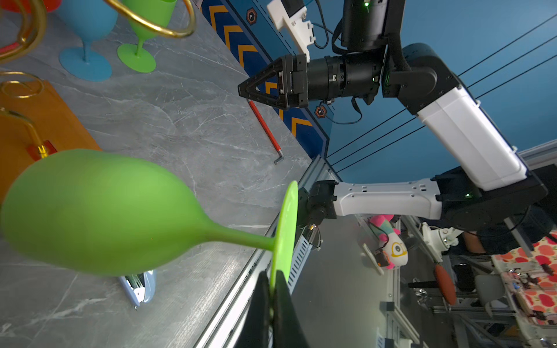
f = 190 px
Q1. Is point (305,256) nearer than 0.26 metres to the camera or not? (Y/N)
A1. N

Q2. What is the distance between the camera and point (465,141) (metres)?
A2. Roughly 0.282 metres.

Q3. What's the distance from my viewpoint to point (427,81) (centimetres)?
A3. About 25.0 centimetres from the camera.

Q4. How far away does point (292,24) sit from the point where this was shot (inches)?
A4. Looks like 11.0 inches.

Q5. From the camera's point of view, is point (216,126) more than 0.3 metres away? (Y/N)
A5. Y

